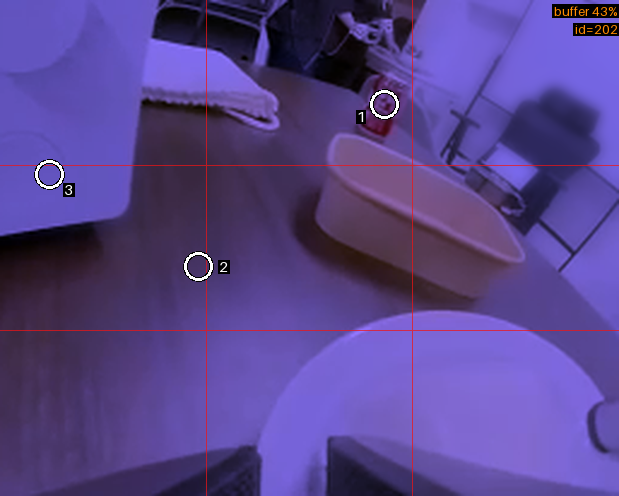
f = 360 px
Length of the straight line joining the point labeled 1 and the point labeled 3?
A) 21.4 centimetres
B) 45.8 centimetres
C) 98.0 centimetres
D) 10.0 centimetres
B)

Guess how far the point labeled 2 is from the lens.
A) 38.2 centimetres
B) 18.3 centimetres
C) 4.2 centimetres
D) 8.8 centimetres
B)

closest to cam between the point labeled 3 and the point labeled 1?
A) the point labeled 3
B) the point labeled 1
A)

